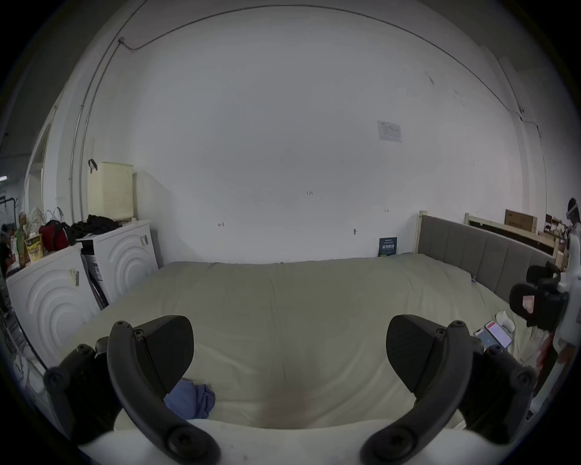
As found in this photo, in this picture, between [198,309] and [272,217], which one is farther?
[272,217]

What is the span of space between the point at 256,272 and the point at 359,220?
0.811 meters

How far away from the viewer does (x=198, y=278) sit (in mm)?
894

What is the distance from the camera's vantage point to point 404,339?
0.208 ft

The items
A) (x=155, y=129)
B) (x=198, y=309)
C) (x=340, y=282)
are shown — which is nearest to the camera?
(x=198, y=309)

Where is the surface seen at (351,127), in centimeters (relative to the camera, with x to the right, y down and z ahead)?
(43.9, -77.1, 105.2)

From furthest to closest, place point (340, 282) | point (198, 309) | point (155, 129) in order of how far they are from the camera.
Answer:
point (155, 129) > point (340, 282) > point (198, 309)

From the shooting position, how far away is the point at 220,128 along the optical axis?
102.7cm

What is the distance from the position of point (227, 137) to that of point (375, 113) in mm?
1138

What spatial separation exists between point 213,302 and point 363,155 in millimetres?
1306

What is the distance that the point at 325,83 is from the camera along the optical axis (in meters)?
0.966

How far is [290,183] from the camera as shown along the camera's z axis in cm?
113.1

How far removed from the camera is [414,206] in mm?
1180

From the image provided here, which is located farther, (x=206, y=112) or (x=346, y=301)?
(x=206, y=112)

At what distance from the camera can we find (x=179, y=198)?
44.20 inches

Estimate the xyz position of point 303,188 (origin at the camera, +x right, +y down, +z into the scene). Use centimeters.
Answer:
(8.5, -30.4, 114.1)

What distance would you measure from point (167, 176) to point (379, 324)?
1.608 metres

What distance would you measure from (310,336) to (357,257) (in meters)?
0.892

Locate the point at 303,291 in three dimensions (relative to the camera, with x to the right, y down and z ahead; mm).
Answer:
(58, 274, 784)

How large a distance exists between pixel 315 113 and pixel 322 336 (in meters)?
1.303

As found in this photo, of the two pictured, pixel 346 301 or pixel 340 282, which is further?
pixel 340 282

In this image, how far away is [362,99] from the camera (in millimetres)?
998

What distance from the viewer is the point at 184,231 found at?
46.32 inches
